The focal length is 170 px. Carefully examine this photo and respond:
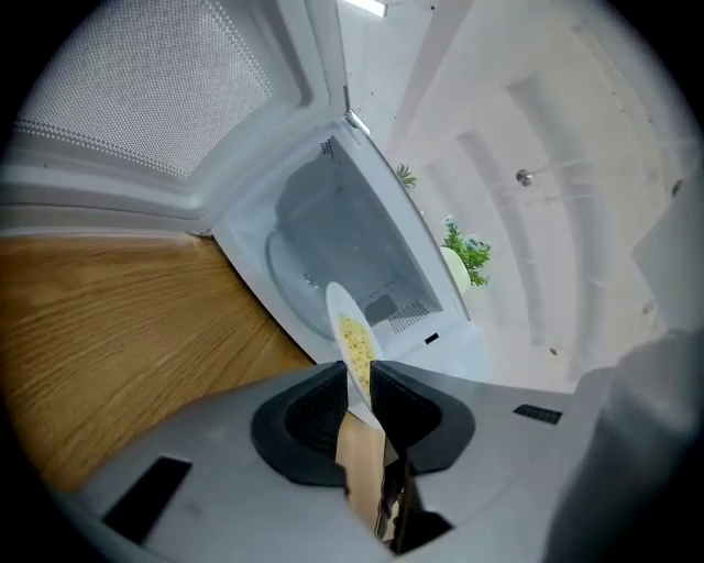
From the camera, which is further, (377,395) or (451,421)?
(377,395)

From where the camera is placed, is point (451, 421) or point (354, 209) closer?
point (451, 421)

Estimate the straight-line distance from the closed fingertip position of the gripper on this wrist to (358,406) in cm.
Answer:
18.6

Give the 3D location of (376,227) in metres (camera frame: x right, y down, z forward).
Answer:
(0.053, -0.135, 0.390)

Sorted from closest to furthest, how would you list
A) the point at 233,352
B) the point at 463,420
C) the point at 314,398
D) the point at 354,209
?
the point at 463,420 → the point at 314,398 → the point at 233,352 → the point at 354,209

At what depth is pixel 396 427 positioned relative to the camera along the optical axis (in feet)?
0.241

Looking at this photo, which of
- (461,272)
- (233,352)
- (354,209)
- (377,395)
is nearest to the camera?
(377,395)

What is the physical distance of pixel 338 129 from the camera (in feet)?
0.496

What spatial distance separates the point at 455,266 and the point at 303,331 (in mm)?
305

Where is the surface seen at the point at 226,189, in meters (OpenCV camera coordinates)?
(-0.164, -0.119, 0.165)

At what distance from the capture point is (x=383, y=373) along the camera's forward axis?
0.086 m

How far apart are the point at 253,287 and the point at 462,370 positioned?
1.054 feet

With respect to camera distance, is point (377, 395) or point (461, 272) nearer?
point (377, 395)

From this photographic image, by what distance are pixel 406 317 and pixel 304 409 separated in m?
0.231

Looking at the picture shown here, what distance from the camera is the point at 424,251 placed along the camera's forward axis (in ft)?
0.639

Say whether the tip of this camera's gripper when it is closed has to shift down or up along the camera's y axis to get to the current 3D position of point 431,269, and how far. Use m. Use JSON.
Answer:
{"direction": "up", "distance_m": 0.070}

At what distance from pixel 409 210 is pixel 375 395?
18.5 cm

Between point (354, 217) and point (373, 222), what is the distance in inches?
2.03

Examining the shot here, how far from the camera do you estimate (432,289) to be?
0.690 feet

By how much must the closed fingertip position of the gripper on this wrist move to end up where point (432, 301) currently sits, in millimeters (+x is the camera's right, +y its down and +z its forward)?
(108, -25, 125)

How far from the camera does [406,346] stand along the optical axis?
9.12 inches

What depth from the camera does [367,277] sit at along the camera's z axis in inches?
17.83

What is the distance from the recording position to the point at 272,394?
0.188ft

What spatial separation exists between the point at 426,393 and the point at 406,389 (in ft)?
0.034

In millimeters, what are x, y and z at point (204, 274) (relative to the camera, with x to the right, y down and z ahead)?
(-180, -10, 160)

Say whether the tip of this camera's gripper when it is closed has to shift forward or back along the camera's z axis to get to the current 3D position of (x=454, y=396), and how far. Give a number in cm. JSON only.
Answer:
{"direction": "back", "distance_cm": 5.6}

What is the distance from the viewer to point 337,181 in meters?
0.324
